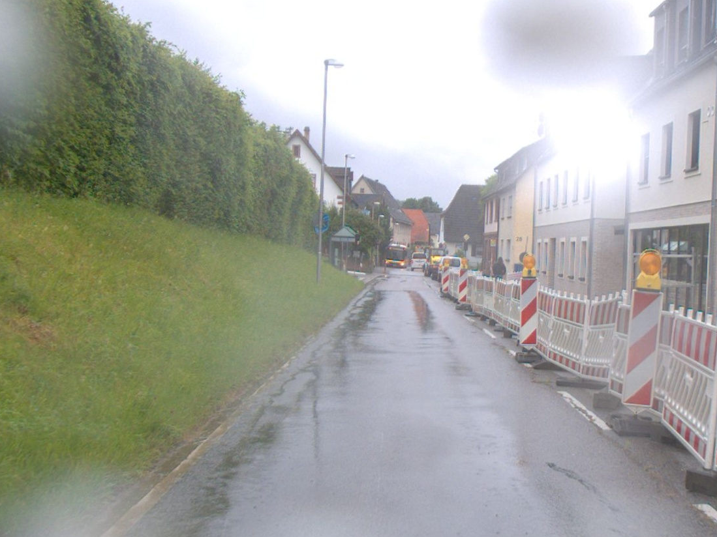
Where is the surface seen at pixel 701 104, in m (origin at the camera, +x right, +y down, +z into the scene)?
(7.95, -3.63, 23.89)

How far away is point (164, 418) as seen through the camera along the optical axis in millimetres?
8541

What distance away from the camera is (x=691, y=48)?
84.8 feet

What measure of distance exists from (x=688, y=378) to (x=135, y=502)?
5.20 meters

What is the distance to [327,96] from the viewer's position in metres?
37.8

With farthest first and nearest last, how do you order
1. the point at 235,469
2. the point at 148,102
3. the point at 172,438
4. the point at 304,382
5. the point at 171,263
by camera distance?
1. the point at 148,102
2. the point at 171,263
3. the point at 304,382
4. the point at 172,438
5. the point at 235,469

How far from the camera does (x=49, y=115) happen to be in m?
15.8

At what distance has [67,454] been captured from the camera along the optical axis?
21.7 feet

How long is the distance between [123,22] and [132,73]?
961 millimetres

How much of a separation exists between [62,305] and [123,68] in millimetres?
11230

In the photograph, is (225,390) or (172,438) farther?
(225,390)

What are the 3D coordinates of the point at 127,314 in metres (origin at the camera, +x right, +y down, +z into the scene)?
(-2.64, 0.50, 12.33)

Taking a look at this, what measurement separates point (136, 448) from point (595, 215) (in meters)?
31.0

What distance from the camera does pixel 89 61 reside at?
19248 mm

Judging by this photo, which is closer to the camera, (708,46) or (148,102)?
(148,102)

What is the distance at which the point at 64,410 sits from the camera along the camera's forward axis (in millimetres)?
7774

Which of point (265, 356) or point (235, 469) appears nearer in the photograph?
point (235, 469)

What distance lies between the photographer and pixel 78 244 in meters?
13.6

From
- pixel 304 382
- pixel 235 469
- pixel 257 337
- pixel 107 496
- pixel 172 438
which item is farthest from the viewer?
pixel 257 337

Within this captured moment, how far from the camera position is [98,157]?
20.2 meters

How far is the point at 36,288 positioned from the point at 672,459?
6.06 m

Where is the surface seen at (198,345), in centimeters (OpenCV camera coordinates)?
(-193, 88, 1292)

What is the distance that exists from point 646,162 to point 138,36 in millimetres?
15178
